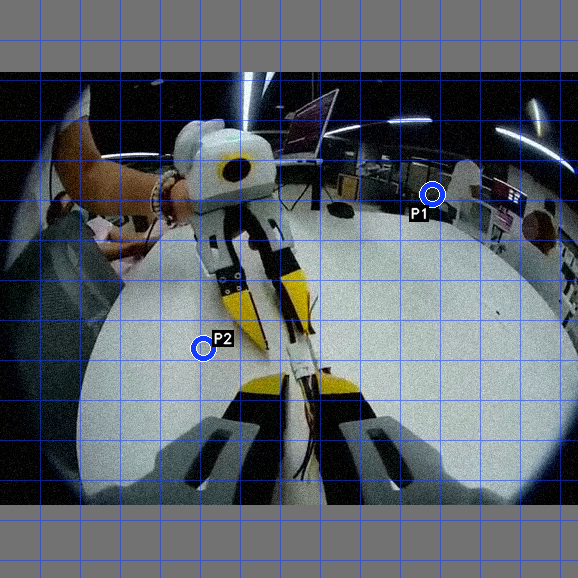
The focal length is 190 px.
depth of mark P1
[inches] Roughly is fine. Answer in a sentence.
The camera is 135in from mark P1.

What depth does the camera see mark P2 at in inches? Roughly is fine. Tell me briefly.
6in, roughly.

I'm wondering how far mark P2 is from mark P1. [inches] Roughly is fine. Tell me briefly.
213in or so.

